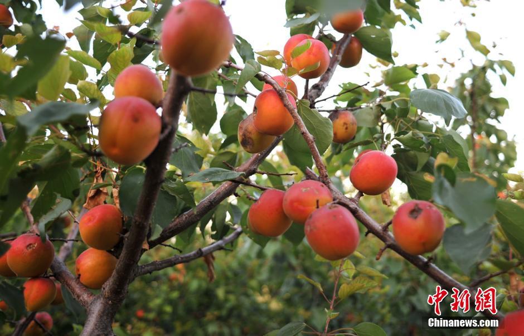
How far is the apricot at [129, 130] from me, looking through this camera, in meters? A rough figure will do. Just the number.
0.42
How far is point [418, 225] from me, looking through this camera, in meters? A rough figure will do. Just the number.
0.47
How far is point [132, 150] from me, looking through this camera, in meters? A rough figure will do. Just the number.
0.42
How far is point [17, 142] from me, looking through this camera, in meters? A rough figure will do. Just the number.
0.42
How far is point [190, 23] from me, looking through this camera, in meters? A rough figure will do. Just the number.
0.40
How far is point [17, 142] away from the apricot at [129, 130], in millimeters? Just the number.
80
